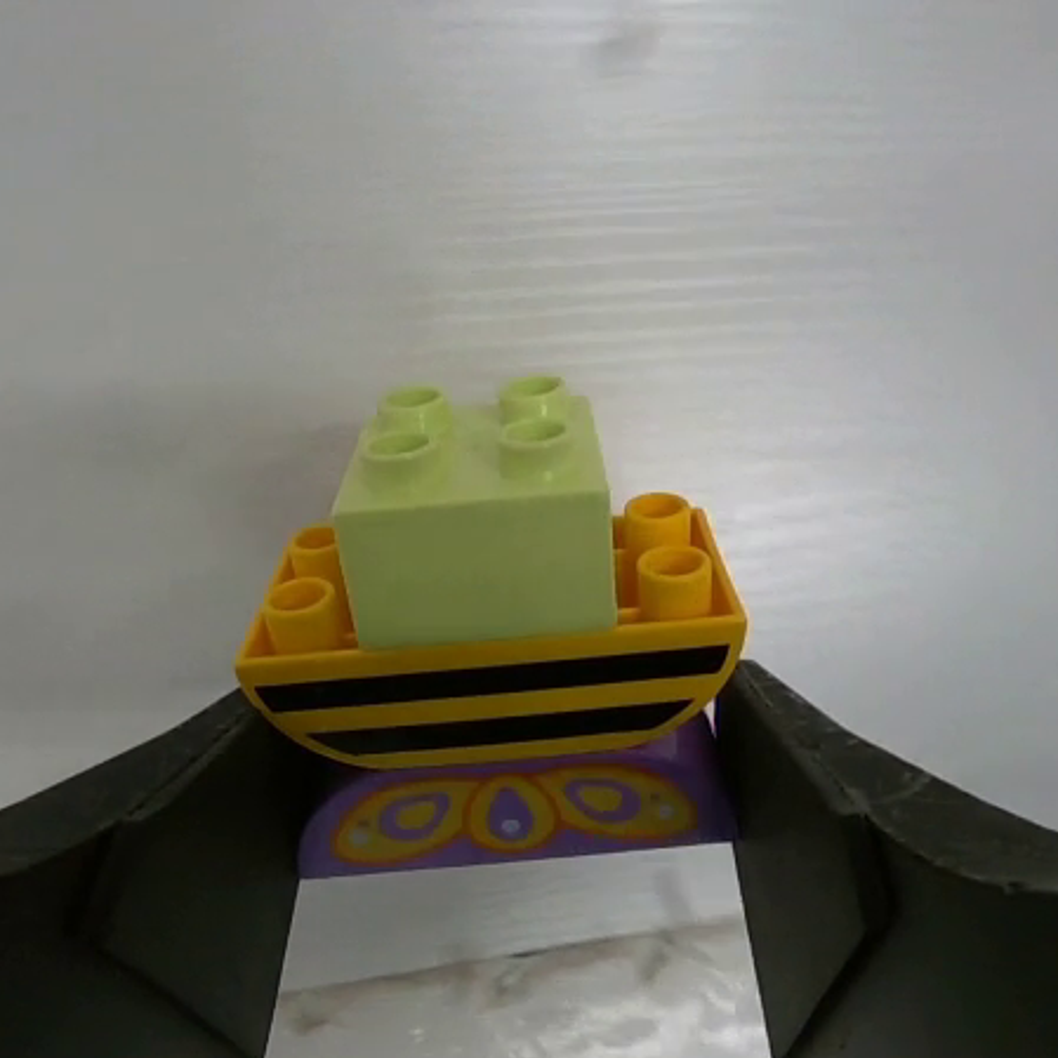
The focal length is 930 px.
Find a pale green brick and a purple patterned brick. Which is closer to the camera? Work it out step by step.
Pale green brick: pixel (470, 512), depth ~ 10.5 cm
Purple patterned brick: pixel (649, 795), depth ~ 12.7 cm
Depths: 10.5 < 12.7
Answer: pale green brick
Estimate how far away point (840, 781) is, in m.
0.09
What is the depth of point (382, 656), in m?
0.12
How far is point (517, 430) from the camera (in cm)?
11.6
